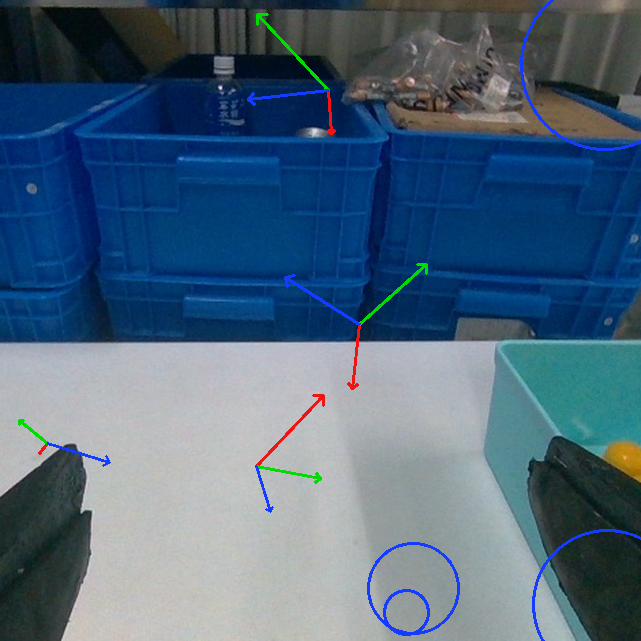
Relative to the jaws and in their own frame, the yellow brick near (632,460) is 24 cm right, 19 cm down and 19 cm forward.
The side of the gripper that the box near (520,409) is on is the right.
